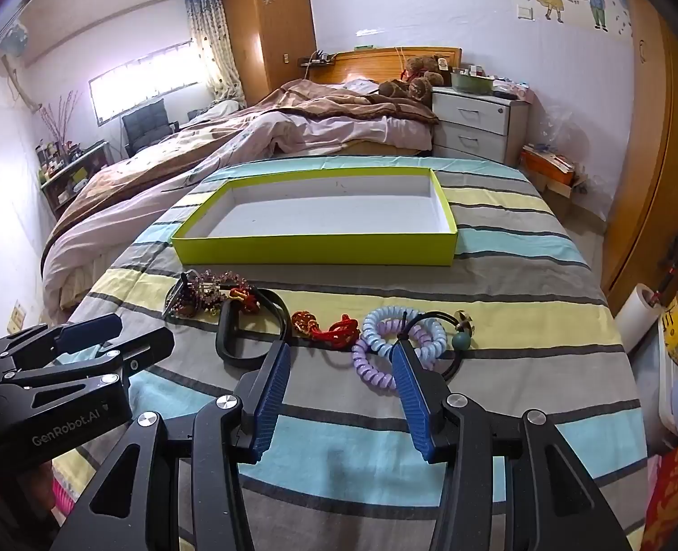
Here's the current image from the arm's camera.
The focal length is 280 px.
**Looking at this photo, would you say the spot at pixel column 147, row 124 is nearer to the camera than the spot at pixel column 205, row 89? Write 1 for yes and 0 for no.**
1

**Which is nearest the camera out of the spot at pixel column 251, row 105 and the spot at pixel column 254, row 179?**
The spot at pixel column 254, row 179 is nearer.

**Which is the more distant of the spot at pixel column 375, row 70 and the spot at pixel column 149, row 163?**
That would be the spot at pixel column 375, row 70.

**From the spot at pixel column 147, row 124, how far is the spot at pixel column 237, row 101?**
Around 0.94 meters, point to point.

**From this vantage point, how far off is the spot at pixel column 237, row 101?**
I'd estimate 2.29 meters.

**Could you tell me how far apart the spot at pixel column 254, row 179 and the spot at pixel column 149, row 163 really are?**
Around 1.10 meters, point to point.

